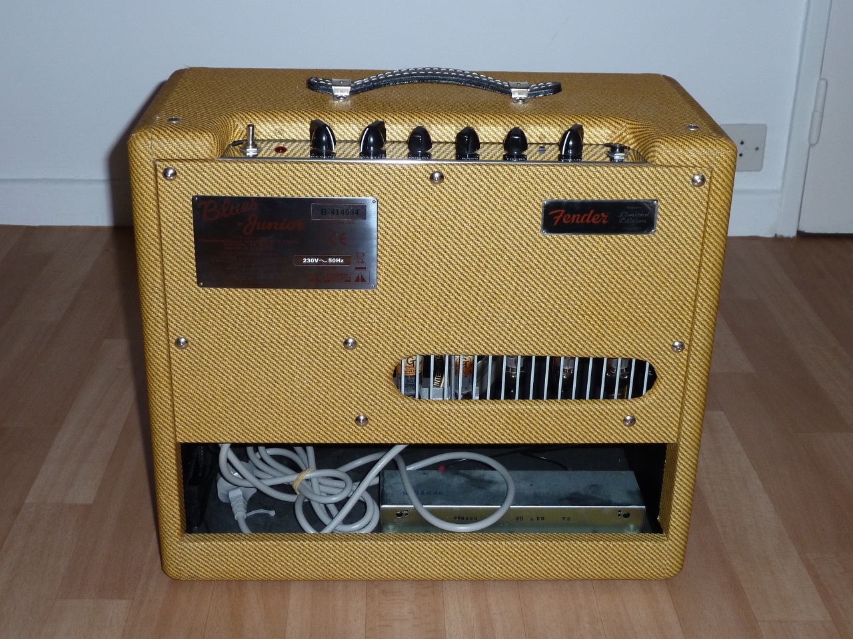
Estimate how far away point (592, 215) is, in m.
0.90
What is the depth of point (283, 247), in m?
0.90
